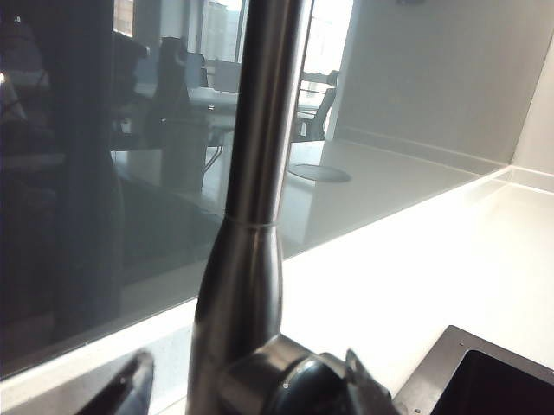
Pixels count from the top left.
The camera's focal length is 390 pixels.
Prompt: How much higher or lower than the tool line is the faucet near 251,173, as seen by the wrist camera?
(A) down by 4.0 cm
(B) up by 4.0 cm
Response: (B)

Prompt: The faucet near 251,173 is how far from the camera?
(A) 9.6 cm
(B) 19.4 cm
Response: (A)

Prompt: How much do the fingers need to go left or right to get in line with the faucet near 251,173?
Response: Right by 0.1 cm

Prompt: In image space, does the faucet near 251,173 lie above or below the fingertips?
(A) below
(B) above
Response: (B)

